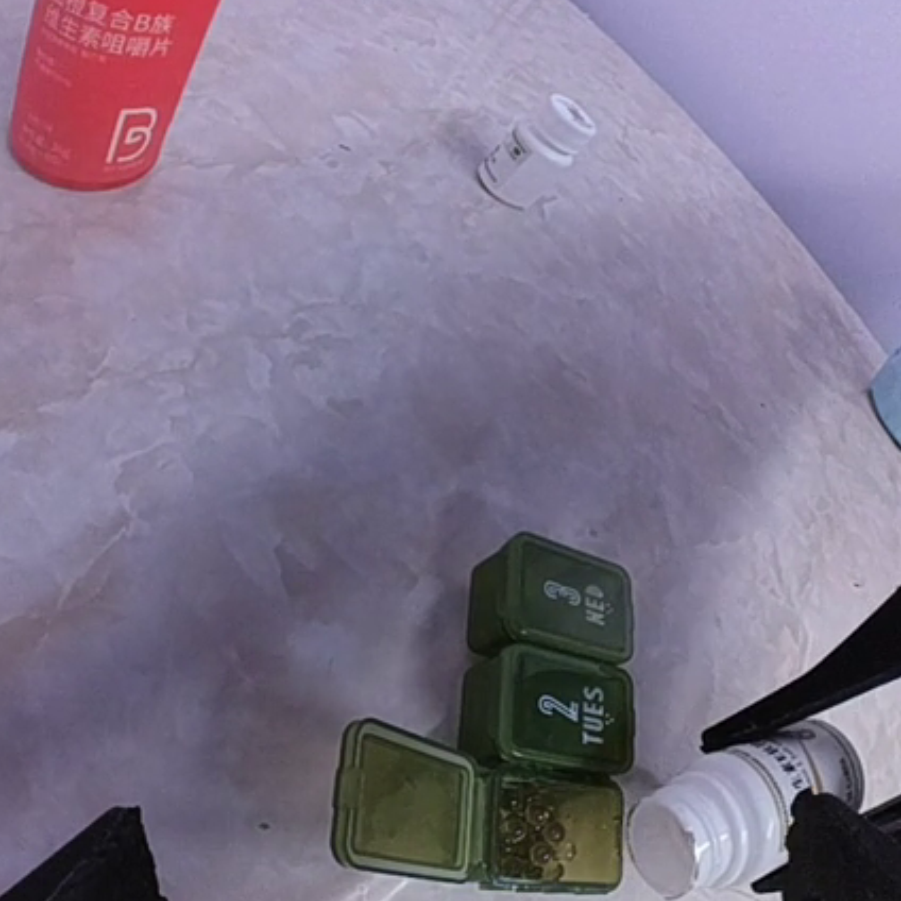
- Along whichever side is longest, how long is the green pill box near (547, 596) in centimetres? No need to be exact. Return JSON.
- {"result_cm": 4}
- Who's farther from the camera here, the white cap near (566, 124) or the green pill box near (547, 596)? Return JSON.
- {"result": "white cap"}
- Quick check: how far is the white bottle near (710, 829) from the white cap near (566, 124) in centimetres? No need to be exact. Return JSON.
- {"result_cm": 26}
